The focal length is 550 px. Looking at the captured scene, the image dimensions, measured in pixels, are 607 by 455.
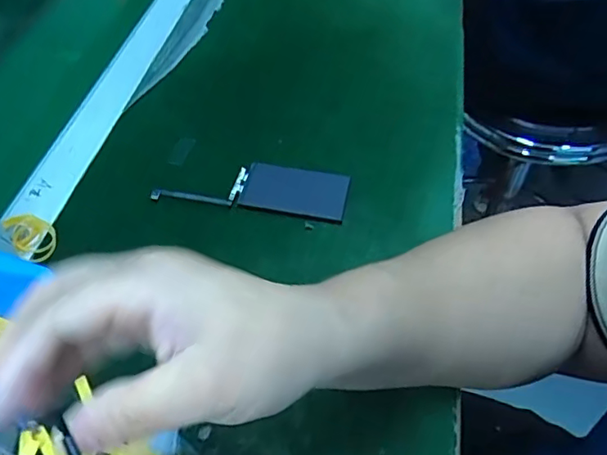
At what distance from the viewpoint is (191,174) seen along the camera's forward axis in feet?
1.47

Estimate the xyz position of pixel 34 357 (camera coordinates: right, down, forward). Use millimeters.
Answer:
(-93, 45, 180)

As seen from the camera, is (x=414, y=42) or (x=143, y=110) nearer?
(x=143, y=110)

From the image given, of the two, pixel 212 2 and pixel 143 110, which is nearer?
pixel 143 110

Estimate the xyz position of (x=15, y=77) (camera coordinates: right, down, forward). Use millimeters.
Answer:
(-1017, -532, 1862)

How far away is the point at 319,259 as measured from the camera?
39.9 cm

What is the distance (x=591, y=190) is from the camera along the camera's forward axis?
167.0 centimetres

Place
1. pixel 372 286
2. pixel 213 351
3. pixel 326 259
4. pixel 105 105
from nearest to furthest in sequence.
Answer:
1. pixel 213 351
2. pixel 372 286
3. pixel 326 259
4. pixel 105 105

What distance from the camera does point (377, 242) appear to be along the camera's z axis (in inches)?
16.07

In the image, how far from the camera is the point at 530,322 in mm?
293

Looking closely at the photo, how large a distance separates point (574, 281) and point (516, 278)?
3.9 cm

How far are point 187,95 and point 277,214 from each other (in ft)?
0.60

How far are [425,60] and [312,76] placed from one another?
0.11m

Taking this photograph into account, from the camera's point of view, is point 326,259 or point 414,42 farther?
point 414,42

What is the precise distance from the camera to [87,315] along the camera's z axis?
0.18 metres

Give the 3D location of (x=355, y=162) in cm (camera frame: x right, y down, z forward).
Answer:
(4.1, -5.2, 46.1)

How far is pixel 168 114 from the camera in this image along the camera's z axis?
49.8 centimetres

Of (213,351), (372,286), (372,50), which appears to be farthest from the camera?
(372,50)

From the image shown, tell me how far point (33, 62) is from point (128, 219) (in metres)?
1.73

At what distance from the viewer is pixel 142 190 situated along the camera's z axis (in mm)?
434

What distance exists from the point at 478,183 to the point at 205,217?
47.14 inches

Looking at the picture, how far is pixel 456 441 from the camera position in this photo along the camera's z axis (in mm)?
310

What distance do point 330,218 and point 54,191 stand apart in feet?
0.72
